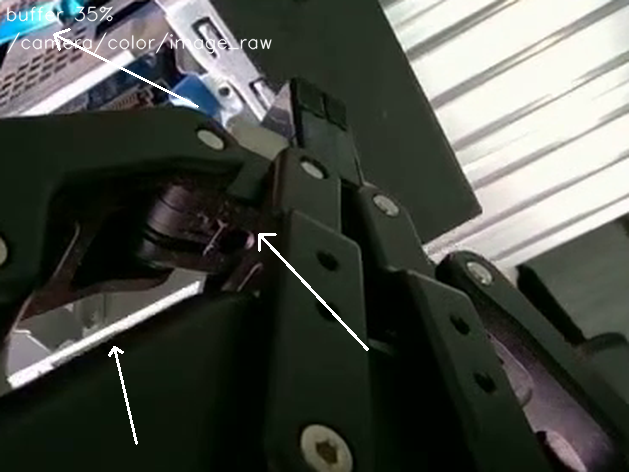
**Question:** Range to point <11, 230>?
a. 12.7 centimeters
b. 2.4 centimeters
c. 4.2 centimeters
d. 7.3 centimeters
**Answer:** d.

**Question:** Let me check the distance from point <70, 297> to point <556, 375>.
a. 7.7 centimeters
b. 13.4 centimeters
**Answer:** a.

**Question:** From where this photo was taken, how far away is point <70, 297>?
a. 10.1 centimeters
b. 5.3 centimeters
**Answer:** a.

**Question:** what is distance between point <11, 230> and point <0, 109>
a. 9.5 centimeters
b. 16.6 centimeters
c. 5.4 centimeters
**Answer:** b.

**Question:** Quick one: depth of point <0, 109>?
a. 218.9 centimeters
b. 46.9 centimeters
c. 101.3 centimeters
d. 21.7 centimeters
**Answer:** d.

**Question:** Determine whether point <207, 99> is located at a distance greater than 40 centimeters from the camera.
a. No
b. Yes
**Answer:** a.

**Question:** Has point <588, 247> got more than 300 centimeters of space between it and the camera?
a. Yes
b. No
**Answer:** b.

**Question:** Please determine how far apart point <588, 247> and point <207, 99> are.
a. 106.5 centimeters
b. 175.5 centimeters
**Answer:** b.

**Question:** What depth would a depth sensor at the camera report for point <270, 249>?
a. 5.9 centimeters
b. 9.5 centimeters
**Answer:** b.

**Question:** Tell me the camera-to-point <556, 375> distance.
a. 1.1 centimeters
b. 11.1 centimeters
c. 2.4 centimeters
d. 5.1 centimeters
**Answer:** b.

